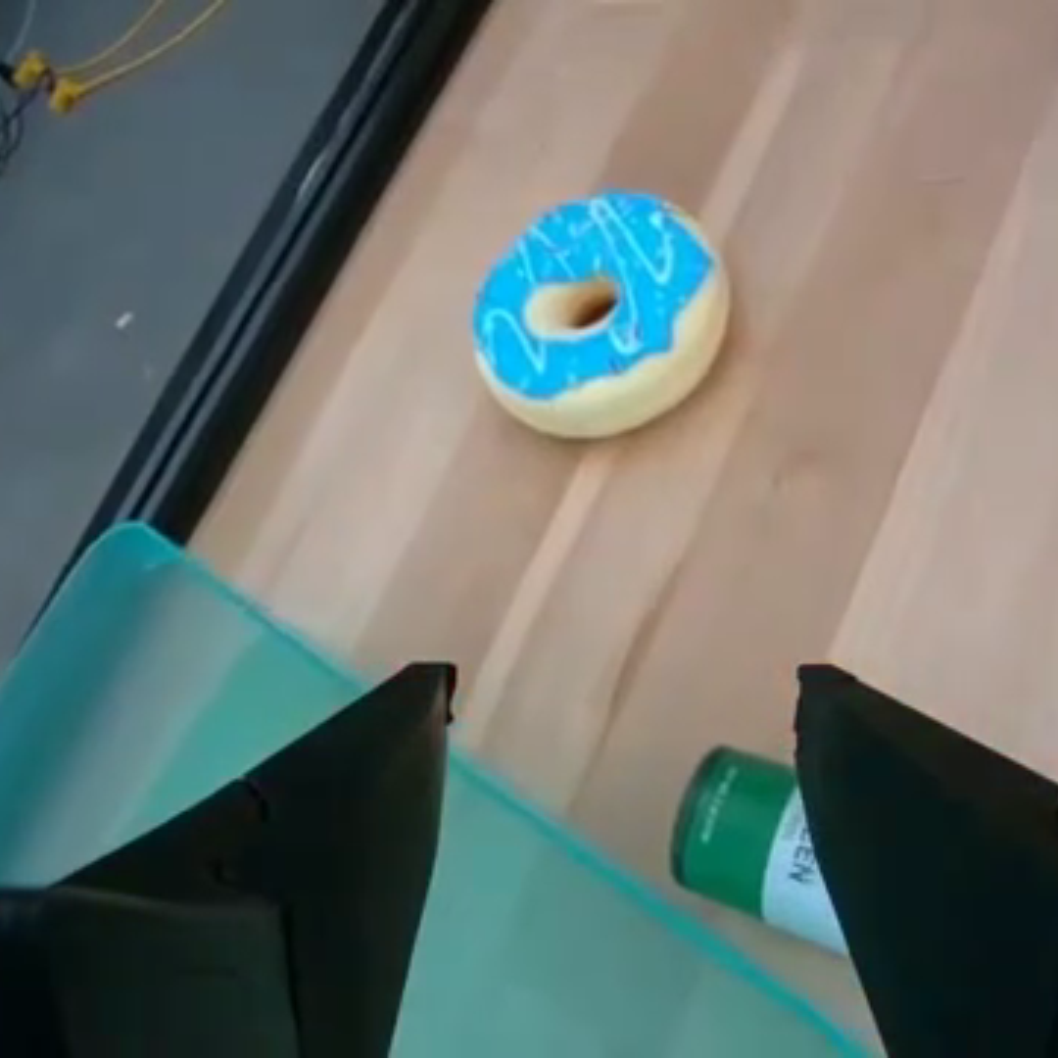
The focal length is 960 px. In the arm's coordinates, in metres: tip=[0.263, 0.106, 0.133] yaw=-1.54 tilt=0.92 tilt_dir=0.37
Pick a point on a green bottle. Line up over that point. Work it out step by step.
Green bottle: at (759, 839)
Where the gripper would land: (821, 882)
Error right in the picture ≈ -0.007 m
Error up in the picture ≈ 0.005 m
Picture right, in the arm's axes = (cos(yaw), sin(yaw)) = (cos(-1.54), sin(-1.54)) = (0.031, -1.000)
Picture up, in the arm's axes = (-sin(yaw), cos(yaw)) = (1.000, 0.031)
Move = error right × picture right + error up × picture up = -0.007 × (0.031, -1.000) + 0.005 × (1.000, 0.031) = (0.005, 0.007) m
Goal = tip + move = (0.263, 0.106) + (0.005, 0.007) = (0.268, 0.113) m
Length of the move = √(0.005² + 0.007²) = 0.009 m
Lined up to begin with (within 0.02 m)? 0.009 < 0.02, so yes
